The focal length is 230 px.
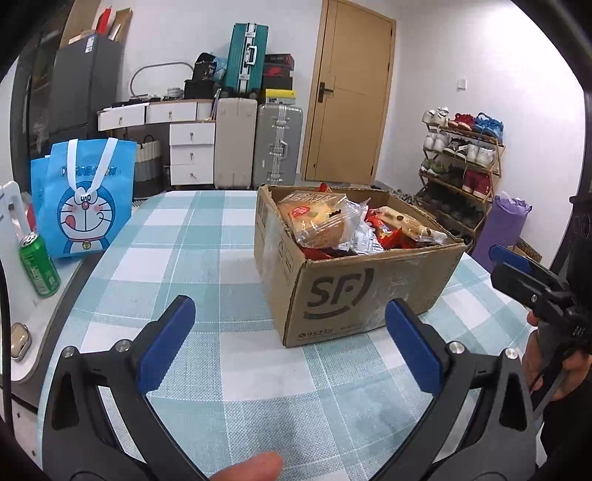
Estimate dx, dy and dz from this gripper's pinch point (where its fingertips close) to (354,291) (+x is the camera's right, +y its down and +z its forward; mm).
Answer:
(65, 25, 84)

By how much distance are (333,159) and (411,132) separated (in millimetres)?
1116

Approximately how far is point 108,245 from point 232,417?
0.582m

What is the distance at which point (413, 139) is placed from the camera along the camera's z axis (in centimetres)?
234.7

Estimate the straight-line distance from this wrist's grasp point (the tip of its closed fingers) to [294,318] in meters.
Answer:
0.099

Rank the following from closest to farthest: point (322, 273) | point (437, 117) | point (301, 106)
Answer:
1. point (322, 273)
2. point (437, 117)
3. point (301, 106)

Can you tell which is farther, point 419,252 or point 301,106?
point 301,106

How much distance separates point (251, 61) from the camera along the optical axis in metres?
1.660

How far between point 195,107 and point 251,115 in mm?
537

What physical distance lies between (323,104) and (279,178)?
1.158 metres

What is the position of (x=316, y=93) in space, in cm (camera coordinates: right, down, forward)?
(32.6, -165.4, 236.9)

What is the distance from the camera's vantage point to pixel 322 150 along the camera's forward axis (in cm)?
276.9

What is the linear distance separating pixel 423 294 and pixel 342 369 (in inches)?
6.01

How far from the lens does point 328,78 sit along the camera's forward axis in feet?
7.509

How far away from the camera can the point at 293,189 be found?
0.356 m

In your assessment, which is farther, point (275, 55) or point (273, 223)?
point (275, 55)

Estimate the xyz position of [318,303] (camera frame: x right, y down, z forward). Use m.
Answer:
(0.028, 0.069, 0.210)

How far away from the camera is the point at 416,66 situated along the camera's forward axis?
200.4 centimetres

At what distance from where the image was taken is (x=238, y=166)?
2.140m

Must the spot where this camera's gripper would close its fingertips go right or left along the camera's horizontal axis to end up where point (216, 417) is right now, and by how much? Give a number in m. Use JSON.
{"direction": "left", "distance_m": 0.069}

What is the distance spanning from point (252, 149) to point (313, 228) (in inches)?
81.51

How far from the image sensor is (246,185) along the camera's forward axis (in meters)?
2.257

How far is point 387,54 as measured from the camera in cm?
220.3

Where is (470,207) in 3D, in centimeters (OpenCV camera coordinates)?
(169.0, -22.1, 161.8)

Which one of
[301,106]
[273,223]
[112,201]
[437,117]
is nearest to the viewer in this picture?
[273,223]

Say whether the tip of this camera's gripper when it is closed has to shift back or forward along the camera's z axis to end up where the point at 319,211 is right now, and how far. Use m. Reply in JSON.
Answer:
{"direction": "forward", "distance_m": 0.080}
